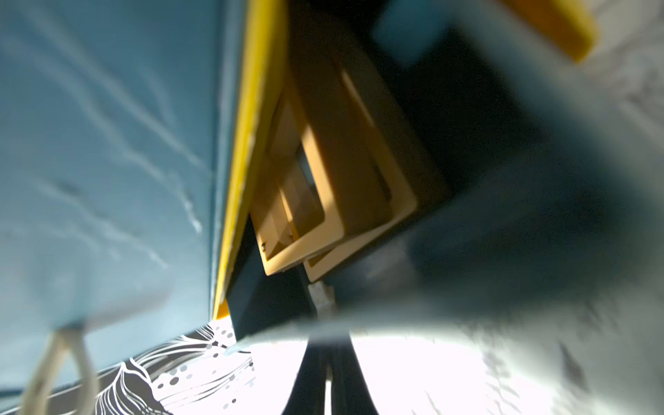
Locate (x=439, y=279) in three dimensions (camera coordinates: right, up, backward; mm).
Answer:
(45, -28, -96)

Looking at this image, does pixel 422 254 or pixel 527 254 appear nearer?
pixel 527 254

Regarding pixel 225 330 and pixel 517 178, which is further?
pixel 225 330

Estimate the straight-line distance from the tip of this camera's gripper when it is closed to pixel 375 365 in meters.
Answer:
0.07

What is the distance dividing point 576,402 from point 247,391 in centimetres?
65.9

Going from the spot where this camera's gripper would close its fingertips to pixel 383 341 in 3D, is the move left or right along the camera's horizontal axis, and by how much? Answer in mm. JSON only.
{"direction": "right", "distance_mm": 30}

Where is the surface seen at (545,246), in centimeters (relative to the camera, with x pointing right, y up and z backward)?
(6.2, -1.0, -6.6)

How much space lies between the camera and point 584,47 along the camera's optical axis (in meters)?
0.05

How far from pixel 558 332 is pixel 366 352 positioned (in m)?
0.10

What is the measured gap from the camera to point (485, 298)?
8.2cm

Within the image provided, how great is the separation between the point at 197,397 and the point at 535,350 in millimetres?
653

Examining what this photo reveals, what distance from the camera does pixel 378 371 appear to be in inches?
5.51

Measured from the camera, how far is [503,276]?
7.6 centimetres

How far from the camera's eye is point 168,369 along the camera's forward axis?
490mm

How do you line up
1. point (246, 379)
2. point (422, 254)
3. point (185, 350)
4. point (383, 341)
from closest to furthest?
point (422, 254), point (383, 341), point (185, 350), point (246, 379)

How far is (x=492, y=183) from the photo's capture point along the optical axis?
0.07 meters

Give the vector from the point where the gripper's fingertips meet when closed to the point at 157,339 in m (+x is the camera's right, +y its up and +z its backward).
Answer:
(-0.093, -0.016, -0.030)

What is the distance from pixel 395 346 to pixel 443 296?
0.153 feet

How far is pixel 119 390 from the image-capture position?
1.467ft

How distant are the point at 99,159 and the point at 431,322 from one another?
119 millimetres

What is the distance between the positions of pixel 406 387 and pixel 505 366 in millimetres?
60

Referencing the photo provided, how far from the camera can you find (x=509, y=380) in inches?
3.16

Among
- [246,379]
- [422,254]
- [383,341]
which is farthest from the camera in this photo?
[246,379]

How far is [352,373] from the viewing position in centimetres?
6.8

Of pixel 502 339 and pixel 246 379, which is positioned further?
pixel 246 379

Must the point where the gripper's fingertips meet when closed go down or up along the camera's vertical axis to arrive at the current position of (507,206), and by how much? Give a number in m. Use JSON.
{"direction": "up", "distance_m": 0.051}

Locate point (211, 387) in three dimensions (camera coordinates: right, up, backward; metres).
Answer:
(-0.263, -0.376, -0.520)
